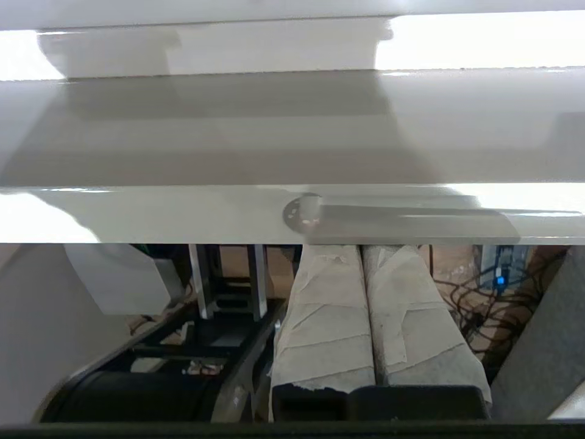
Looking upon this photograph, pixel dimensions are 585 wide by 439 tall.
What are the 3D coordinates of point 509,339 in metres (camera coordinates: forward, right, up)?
(1.018, 0.588, -0.327)

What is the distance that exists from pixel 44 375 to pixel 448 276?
955 millimetres

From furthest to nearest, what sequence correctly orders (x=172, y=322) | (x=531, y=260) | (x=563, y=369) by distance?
(x=531, y=260), (x=563, y=369), (x=172, y=322)

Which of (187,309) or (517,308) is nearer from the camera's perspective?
(187,309)

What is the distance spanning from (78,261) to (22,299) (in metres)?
0.332

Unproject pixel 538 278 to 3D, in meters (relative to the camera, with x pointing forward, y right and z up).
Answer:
(0.853, 0.562, -0.136)

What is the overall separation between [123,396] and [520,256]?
2.598 ft

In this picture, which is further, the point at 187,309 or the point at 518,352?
the point at 518,352

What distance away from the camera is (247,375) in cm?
41.8

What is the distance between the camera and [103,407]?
1.164 ft

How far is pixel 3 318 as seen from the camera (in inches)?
32.73

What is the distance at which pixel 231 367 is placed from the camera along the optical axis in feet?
1.307

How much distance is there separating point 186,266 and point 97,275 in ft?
0.462

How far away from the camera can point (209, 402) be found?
34.9 centimetres

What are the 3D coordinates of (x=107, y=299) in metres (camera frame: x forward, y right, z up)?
(0.709, -0.322, -0.139)

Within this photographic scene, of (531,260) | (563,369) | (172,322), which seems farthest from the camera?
(531,260)

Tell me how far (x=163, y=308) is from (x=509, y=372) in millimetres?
861

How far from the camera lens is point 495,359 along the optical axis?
1082mm

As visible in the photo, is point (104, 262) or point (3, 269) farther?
point (3, 269)

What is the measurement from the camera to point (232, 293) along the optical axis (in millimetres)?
685

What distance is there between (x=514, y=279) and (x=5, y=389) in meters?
1.100

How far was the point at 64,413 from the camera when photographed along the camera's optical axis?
1.171 ft

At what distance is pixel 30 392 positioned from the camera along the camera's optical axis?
0.886 metres
